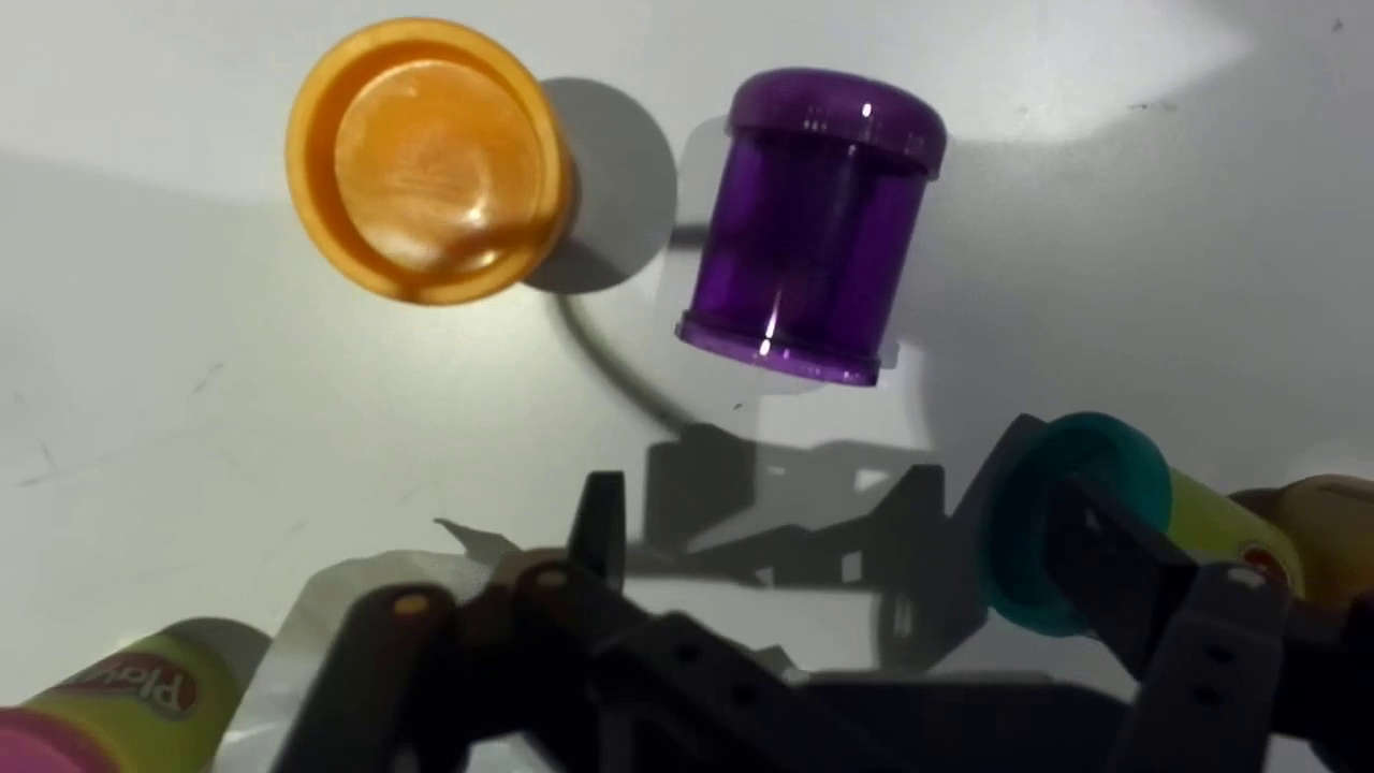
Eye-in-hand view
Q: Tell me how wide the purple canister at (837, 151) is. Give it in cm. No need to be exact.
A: I'd put it at 4 cm.
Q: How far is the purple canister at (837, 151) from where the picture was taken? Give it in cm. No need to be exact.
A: Around 15 cm.
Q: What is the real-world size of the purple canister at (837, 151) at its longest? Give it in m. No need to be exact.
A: Around 0.06 m long.
